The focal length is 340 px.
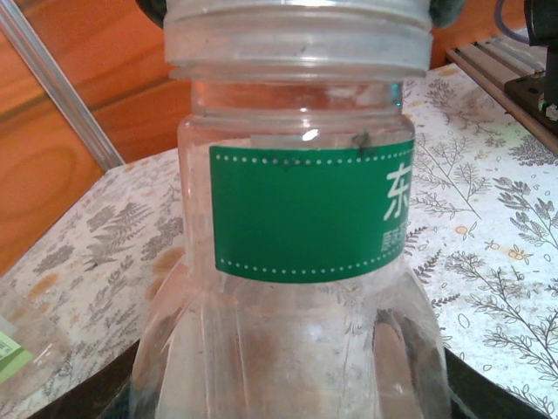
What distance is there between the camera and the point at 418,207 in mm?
303

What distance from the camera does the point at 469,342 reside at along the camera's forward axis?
196 millimetres

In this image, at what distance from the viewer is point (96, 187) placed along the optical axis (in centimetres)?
68.3

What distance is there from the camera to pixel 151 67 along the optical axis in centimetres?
65.1

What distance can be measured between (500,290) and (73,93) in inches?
31.79

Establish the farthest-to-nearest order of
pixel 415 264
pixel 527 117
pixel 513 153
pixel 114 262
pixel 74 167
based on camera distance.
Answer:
pixel 74 167, pixel 114 262, pixel 527 117, pixel 513 153, pixel 415 264

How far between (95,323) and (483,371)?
0.332m

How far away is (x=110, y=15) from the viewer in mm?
606

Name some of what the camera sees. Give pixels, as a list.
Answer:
- short clear bottle (305, 218)

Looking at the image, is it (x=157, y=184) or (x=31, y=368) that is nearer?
(x=31, y=368)

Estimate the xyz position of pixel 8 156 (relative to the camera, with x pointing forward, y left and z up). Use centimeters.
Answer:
(59.2, 47.8, 9.1)

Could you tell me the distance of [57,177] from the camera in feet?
2.222

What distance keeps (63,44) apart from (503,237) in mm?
785

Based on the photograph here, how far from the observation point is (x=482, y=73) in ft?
1.524

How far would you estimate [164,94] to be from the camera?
2.229 ft

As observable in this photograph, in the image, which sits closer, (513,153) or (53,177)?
(513,153)

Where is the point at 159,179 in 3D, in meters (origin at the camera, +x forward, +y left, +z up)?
(0.589, 0.207, 0.051)

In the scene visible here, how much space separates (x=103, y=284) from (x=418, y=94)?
484 millimetres
